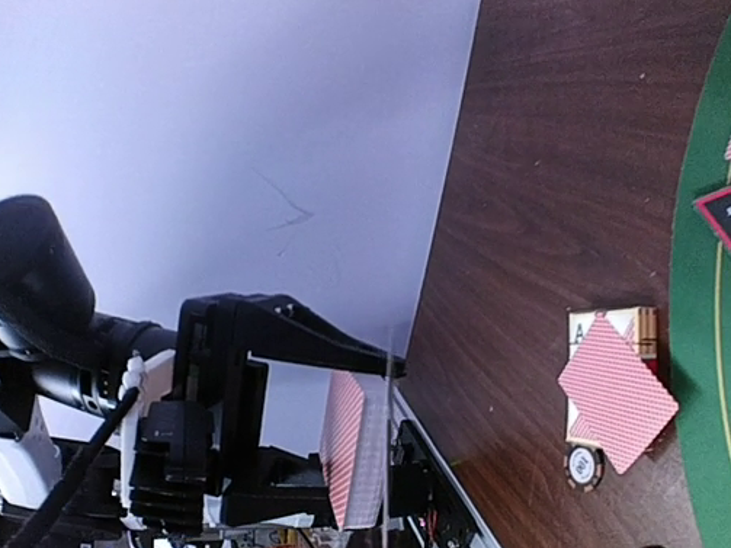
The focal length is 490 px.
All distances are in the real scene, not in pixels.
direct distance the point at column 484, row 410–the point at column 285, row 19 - 48 centimeters
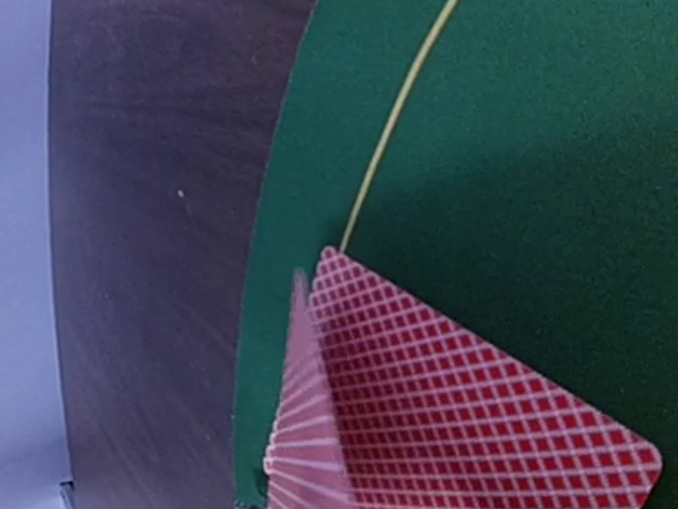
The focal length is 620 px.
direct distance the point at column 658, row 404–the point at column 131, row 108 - 24 centimeters
